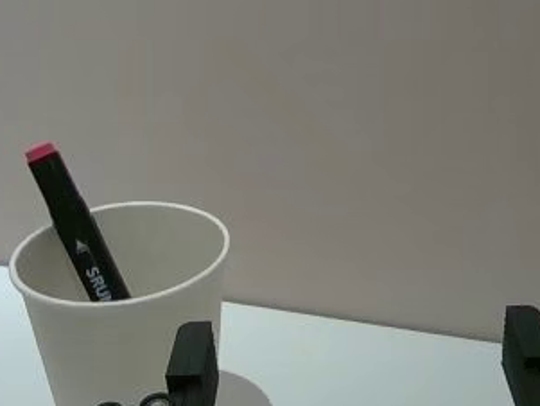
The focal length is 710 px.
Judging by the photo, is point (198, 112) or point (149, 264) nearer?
point (149, 264)

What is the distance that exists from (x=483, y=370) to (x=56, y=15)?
331mm

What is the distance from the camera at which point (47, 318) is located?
0.949ft

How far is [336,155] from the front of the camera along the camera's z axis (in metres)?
0.412

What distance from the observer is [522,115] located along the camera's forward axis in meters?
0.363

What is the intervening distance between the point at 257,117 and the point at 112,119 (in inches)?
3.90

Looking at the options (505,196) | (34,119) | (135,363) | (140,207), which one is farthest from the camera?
(34,119)

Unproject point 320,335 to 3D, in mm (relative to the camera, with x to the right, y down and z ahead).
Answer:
(32, 81, 446)

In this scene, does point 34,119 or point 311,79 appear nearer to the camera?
point 311,79

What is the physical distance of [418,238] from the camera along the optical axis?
0.417 m

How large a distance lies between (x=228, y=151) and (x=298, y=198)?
51 mm

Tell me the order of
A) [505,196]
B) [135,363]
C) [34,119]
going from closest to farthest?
[135,363]
[505,196]
[34,119]

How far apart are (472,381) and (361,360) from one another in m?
0.065

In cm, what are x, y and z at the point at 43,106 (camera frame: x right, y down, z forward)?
(-14.6, -6.3, 47.0)

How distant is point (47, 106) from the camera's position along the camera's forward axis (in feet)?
1.540

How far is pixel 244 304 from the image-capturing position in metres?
0.483

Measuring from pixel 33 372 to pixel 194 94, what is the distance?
184 millimetres

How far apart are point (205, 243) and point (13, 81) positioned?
0.691 ft

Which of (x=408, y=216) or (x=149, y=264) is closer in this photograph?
(x=149, y=264)

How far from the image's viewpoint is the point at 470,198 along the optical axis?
0.394 metres

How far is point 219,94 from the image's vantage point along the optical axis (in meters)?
0.422

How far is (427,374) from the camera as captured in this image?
40.8 centimetres

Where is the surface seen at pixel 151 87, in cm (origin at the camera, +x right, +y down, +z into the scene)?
(-7.2, -7.1, 43.6)
